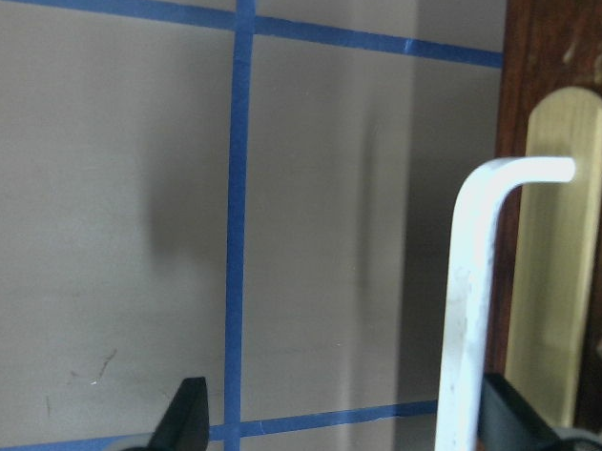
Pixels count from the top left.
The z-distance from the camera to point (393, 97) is 10.9in.
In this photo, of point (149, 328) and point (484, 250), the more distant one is point (149, 328).
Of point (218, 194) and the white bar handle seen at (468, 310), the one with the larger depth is point (218, 194).
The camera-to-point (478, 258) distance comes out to 5.1in.
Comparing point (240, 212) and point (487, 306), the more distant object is point (240, 212).
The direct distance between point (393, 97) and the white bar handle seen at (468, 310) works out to 7.0in.
